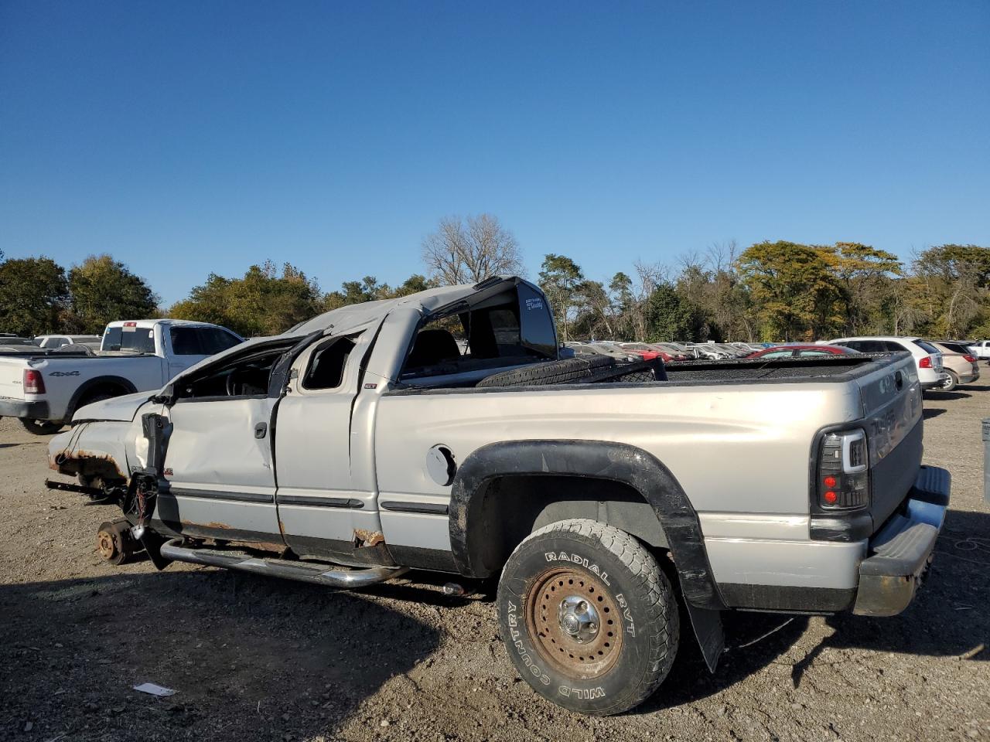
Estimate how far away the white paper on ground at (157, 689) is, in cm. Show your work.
Edges: (137, 685), (173, 694)
Physical span ~ 18.0 cm
Apparent span = sqrt((173 - 137)**2 + (694 - 685)**2) = 37 px
Focal length ~ 670 px
Distance = focal length * physical span / apparent span = 670 * 18.0 / 37 = 325.9 cm
